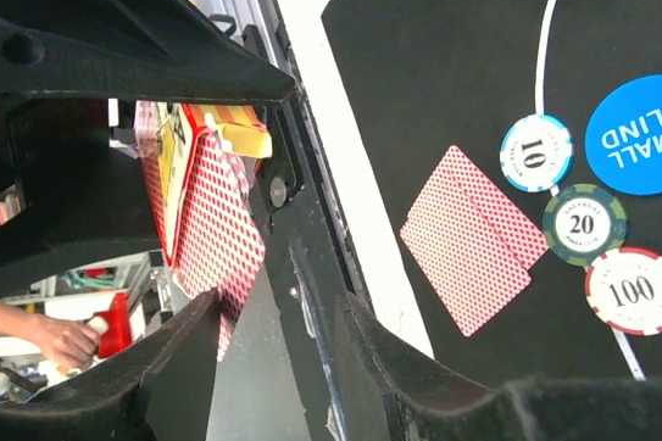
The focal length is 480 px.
[INFO] the blue disc at 641,139 ahead of fingertips along the gripper's pointing direction (centimetres): 8.1
[INFO] lateral correction for the blue disc at 641,139: right
